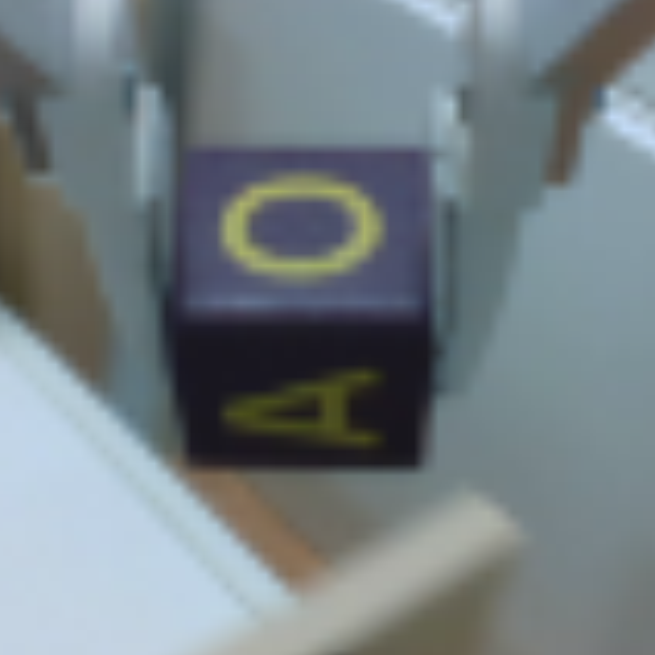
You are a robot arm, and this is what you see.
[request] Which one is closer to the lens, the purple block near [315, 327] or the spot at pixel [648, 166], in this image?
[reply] The purple block near [315, 327].
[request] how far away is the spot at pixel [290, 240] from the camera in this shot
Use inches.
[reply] 7.5 inches.
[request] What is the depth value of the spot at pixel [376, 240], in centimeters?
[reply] 19.2 centimeters.
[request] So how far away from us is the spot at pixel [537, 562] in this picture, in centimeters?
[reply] 41.9 centimeters.
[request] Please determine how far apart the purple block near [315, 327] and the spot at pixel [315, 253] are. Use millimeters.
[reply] 12 millimeters.
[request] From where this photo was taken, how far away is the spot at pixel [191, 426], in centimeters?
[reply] 20.4 centimeters.
